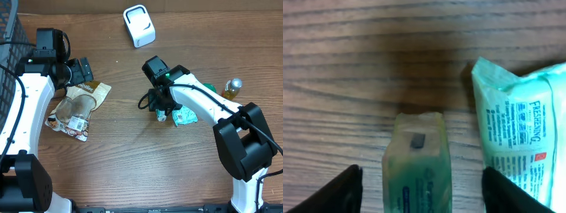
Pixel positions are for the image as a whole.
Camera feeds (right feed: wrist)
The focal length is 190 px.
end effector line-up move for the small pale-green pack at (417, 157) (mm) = 4 left and 24 up
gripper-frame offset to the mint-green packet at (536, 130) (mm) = 48 right, 26 up and 1 forward
